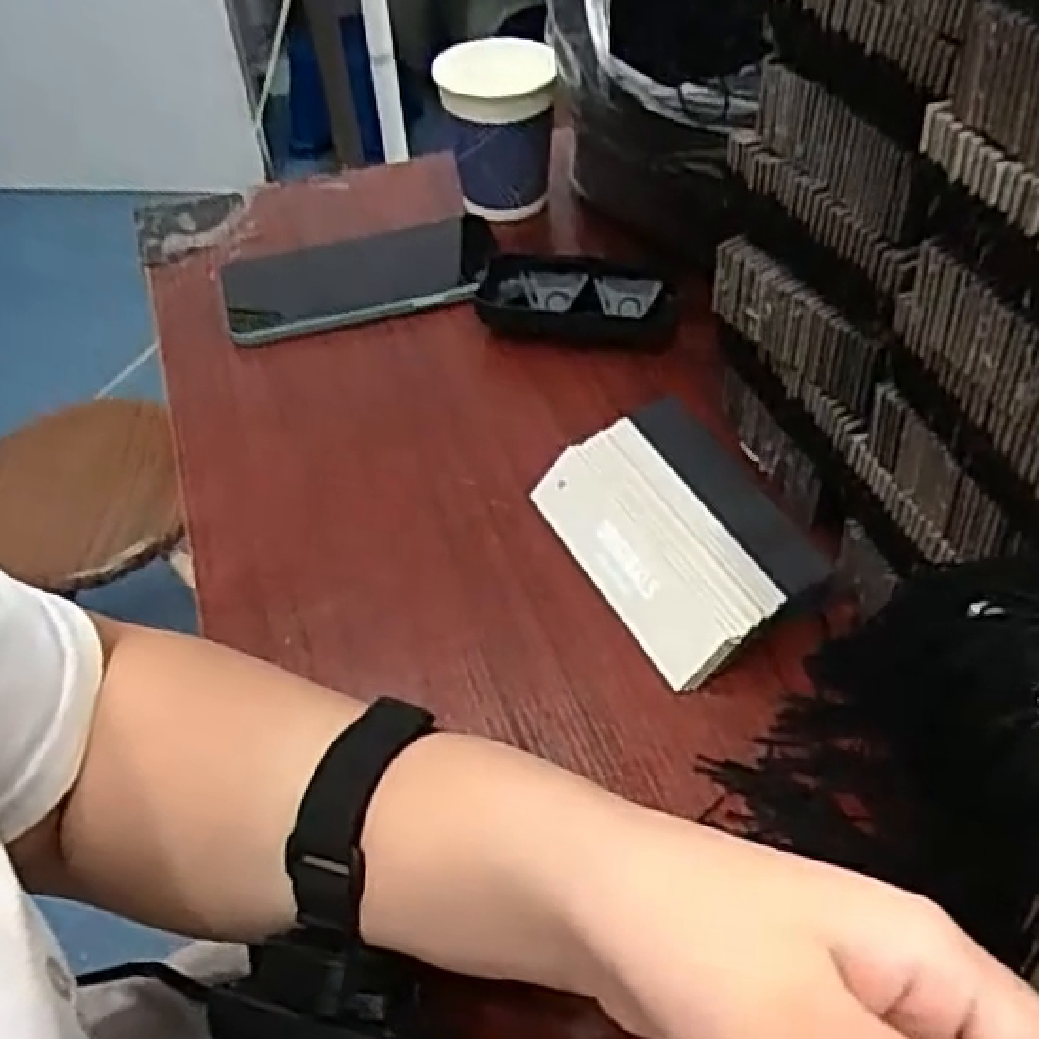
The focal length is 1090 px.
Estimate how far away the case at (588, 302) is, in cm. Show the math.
Edges: (475, 292), (677, 313)
Physical size across the view ≈ 11.0 cm
Size in pixels = √((677 − 475)² + (313 − 292)²) = 203 px
Depth = focal length × physical size / size in pixels = 1090 × 11.0 / 203 = 59.1 cm
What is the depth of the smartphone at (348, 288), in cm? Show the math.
Edges: (223, 307), (463, 260)
Physical size across the view ≈ 14.1 cm
Size in pixels = √((463 − 223)² + (307 − 260)²) = 245 px
Depth = focal length × physical size / size in pixels = 1090 × 14.1 / 245 = 62.7 cm
